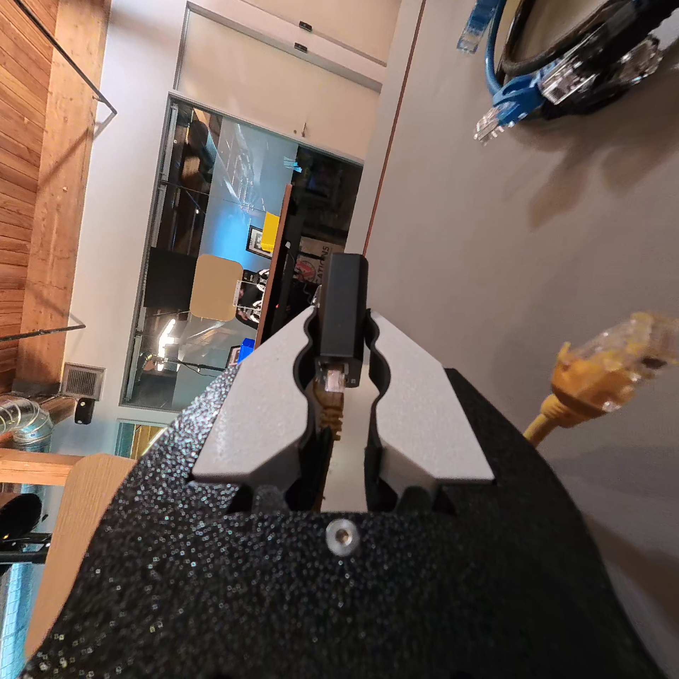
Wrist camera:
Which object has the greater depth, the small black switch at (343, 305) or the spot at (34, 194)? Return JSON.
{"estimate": "spot at (34, 194)"}
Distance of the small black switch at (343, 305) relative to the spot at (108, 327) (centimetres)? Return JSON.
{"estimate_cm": 429.9}
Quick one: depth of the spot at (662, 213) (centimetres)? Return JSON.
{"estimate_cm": 9.3}
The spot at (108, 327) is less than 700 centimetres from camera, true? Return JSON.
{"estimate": true}
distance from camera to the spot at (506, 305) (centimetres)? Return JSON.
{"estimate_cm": 14.9}
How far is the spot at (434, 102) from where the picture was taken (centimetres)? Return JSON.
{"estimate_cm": 29.6}
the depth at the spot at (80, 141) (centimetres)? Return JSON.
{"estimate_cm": 303.1}
